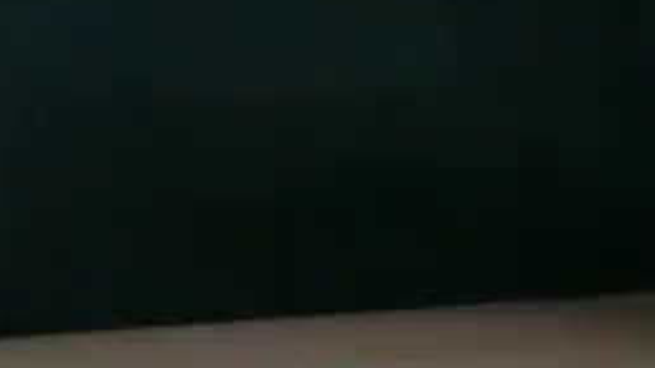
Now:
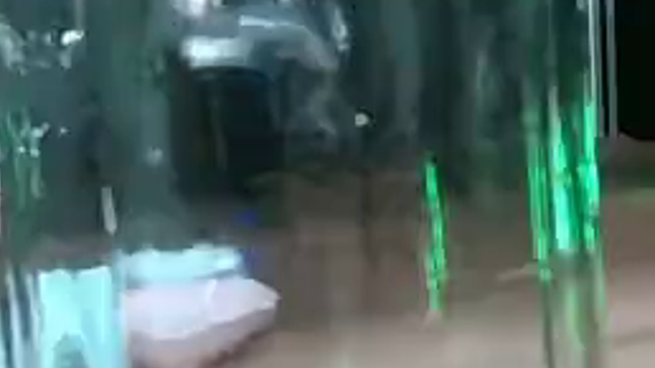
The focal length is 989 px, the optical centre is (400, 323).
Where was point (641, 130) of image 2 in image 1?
out of view
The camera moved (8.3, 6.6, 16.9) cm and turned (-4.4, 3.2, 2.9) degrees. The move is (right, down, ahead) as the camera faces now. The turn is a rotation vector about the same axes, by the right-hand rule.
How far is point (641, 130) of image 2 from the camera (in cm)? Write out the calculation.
In image 1: out of view, so can't triangulate
Depth by eye ~ 129.8 cm
